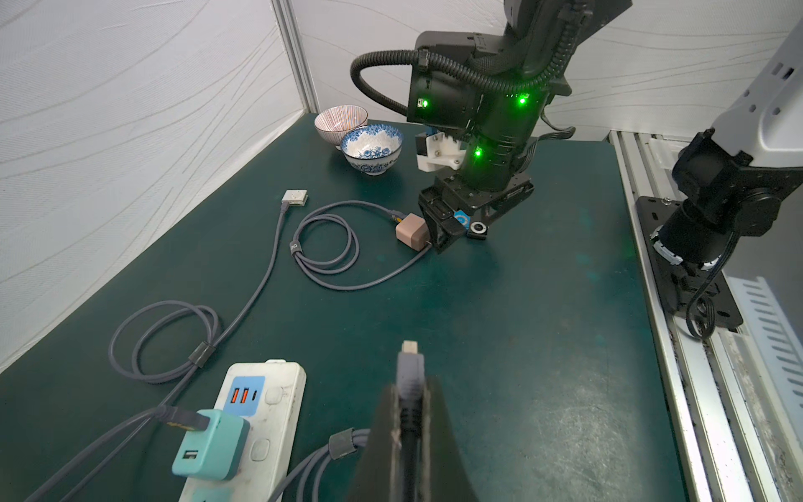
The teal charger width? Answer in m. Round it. 0.05 m
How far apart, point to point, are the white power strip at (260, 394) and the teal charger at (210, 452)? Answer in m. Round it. 0.06 m
